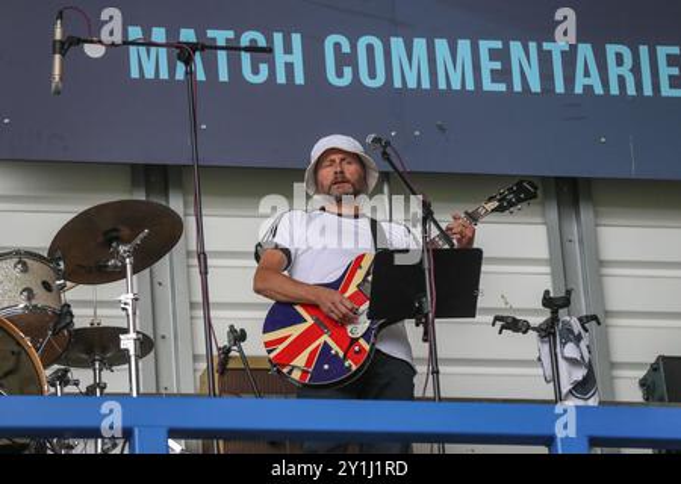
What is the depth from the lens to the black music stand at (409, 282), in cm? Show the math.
Edges: (370, 287), (479, 286)
Actual size across the line of sight ≈ 35.3 cm
Size in pixels = √((479 − 370)² + (287 − 286)²) = 109 px
Focal length ≈ 3430 px
Distance from the camera = focal length × actual size / size in pixels = 3430 × 35.3 / 109 = 1110.8 cm
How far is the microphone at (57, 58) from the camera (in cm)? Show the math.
Edges: (59, 13), (55, 94)
Actual size across the line of sight ≈ 27.2 cm
Size in pixels = √((59 − 55)² + (94 − 13)²) = 81 px
Distance from the camera = focal length × actual size / size in pixels = 3430 × 27.2 / 81 = 1151.8 cm
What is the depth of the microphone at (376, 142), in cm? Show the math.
Edges: (365, 137), (390, 146)
Actual size across the line of sight ≈ 8.5 cm
Size in pixels = √((390 − 365)² + (146 − 137)²) = 27 px
Distance from the camera = focal length × actual size / size in pixels = 3430 × 8.5 / 27 = 1079.8 cm
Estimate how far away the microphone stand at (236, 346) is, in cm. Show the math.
Edges: (239, 328), (256, 396)
Actual size across the line of sight ≈ 26.2 cm
Size in pixels = √((256 − 239)² + (396 − 328)²) = 70 px
Distance from the camera = focal length × actual size / size in pixels = 3430 × 26.2 / 70 = 1283.8 cm
